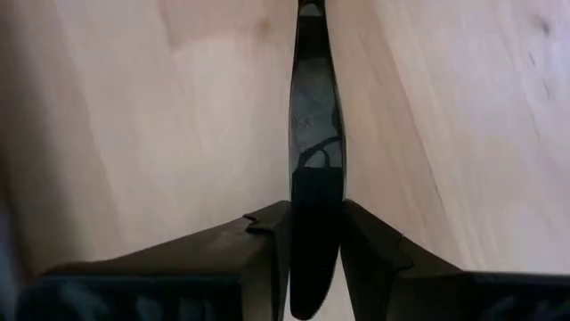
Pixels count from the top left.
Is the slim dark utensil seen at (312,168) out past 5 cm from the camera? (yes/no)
Yes.
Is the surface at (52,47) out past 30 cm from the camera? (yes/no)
No.
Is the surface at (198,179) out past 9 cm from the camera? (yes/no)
Yes.
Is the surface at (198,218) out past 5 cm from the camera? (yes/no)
Yes.
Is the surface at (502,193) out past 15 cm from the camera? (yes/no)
No.
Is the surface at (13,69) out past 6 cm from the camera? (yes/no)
Yes.
